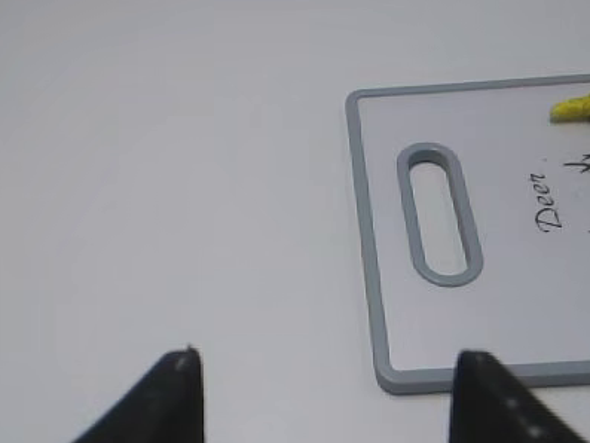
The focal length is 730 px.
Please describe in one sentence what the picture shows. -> A white board with a grey rim and an oval handle opening lies on a plain pale surface, with dark writing and part of a yellow object on it, while two blurred dark gripper fingers appear at the bottom of the view.
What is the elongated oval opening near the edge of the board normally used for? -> Holding or carrying the board
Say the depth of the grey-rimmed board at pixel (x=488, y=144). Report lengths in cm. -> Approximately 47.6 cm.
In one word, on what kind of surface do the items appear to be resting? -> Table
